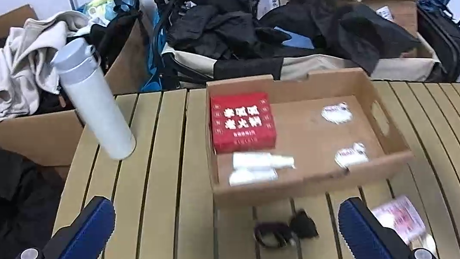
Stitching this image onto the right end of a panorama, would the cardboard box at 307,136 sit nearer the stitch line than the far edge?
No

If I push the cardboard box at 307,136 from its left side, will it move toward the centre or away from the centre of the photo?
Away from the centre

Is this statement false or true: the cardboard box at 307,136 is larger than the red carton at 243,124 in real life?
True

